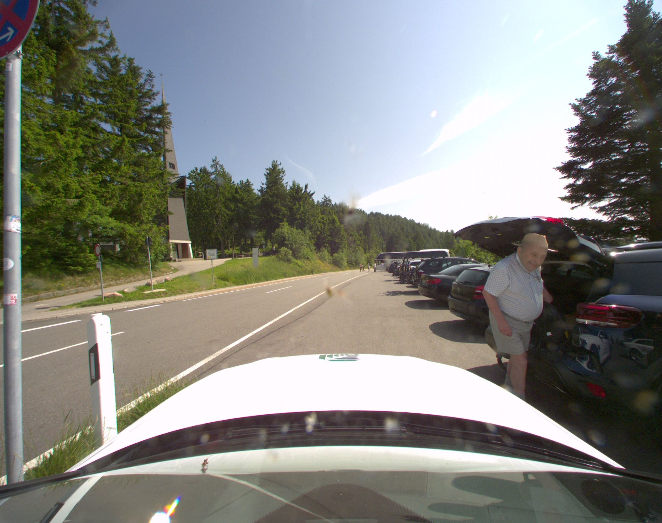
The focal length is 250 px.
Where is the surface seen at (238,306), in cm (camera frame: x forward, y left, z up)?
(952, 374, -176)

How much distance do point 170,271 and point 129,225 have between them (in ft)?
22.5

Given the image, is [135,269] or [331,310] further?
[135,269]

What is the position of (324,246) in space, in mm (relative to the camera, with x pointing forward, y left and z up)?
(69959, 3145, 3712)

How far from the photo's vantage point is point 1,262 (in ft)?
42.4

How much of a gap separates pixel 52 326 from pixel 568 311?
11717 mm

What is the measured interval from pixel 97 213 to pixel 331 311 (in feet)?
63.3

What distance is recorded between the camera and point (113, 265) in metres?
19.1

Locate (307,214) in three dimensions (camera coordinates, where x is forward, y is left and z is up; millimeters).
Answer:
(53937, 6036, 9842)

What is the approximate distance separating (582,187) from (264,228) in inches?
2167

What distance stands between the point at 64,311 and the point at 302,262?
34.9 meters

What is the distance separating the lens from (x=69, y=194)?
12.2 m

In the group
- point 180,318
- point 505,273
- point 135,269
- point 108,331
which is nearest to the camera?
point 505,273

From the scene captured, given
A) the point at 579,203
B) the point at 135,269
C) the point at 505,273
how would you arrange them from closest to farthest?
the point at 505,273
the point at 579,203
the point at 135,269

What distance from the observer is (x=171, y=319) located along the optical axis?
7.36 meters

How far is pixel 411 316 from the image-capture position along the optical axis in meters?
6.70

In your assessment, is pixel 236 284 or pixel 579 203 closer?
pixel 579 203

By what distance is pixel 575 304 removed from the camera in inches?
87.9

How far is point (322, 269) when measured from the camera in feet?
165

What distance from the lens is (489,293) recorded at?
2443 millimetres

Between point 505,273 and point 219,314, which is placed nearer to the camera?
point 505,273

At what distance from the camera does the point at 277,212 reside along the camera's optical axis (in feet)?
186

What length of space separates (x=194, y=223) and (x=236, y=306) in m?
52.9
